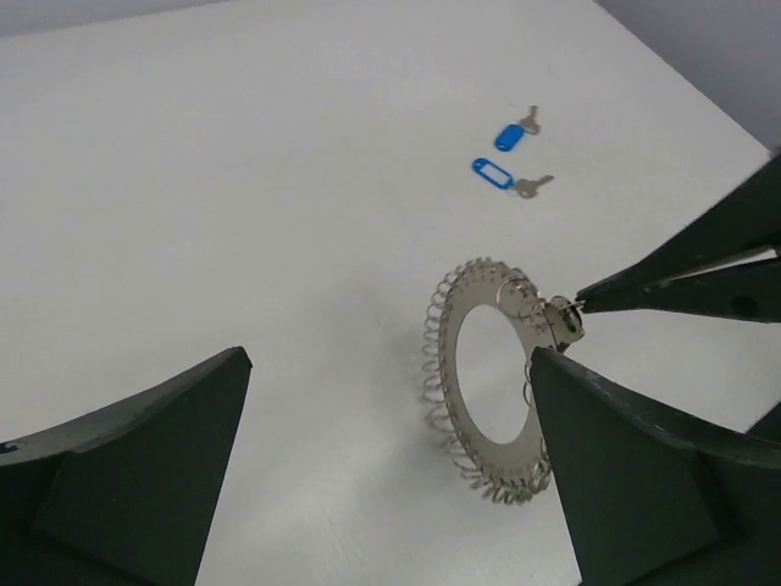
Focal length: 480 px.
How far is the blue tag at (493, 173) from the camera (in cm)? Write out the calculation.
Actual size ≈ 4.8 cm
Endpoints: (474, 160), (511, 186)
Apparent size = √((511 − 474)² + (186 − 160)²) = 45 px
Depth = focal length × actual size / apparent size = 480 × 4.8 / 45 = 51.2 cm
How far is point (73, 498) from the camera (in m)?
0.069
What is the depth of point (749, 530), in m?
0.059
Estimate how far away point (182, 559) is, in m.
0.103
